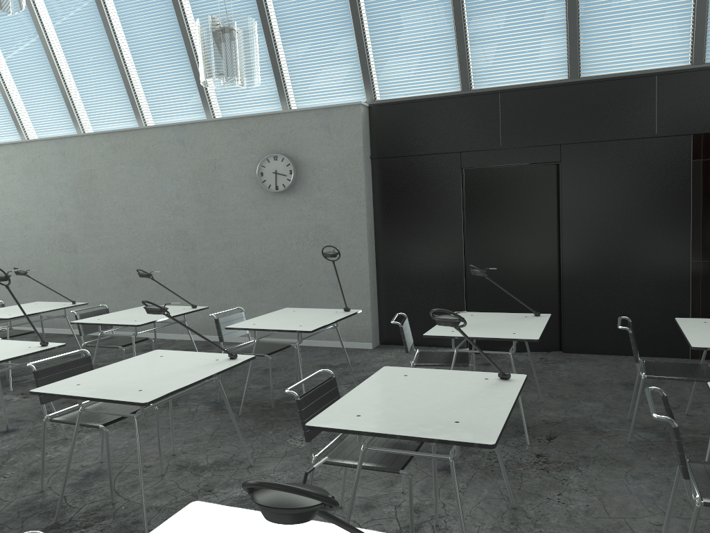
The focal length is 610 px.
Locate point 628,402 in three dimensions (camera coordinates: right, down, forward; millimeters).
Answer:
(1961, 972, 4409)

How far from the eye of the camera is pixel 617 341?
5728 millimetres

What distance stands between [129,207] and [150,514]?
5.10 m

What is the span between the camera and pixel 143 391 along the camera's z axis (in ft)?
9.27

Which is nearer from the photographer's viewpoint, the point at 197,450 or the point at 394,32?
the point at 197,450

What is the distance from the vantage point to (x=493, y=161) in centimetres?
597

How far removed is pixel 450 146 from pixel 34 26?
17.2ft

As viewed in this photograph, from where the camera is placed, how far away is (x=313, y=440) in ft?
12.9

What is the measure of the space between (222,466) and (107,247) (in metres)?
4.87

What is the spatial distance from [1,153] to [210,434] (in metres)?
6.07

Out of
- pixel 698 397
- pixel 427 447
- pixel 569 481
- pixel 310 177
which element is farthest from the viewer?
pixel 310 177

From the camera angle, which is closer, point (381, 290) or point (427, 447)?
point (427, 447)

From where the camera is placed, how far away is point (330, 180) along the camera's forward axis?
640cm

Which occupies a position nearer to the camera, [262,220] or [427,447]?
[427,447]

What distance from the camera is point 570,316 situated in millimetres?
5854

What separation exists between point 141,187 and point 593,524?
6.18 metres

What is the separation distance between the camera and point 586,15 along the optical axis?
17.7 ft

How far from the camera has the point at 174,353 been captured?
3.59 metres

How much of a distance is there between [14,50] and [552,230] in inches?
268

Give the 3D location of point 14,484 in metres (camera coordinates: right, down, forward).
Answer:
(-1.90, 1.22, 3.44)

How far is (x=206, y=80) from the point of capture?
386 cm

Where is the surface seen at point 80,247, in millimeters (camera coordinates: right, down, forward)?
(-3473, -242, 7788)

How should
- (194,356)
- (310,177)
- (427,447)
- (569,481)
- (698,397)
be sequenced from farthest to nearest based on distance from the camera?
1. (310,177)
2. (698,397)
3. (427,447)
4. (194,356)
5. (569,481)
